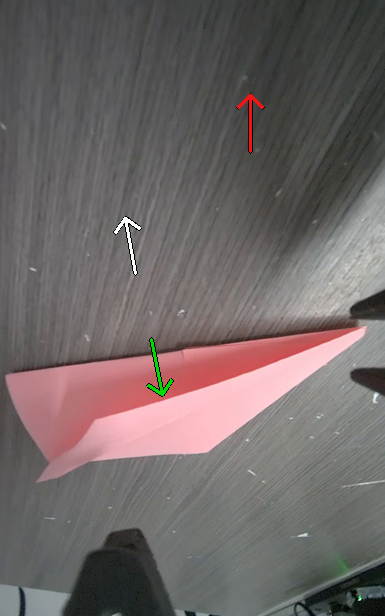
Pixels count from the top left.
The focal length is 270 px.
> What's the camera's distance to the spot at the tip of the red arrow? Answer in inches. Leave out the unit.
4.1
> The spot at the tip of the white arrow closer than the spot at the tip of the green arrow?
Yes
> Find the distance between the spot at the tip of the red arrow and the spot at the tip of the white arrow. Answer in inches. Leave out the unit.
2.4
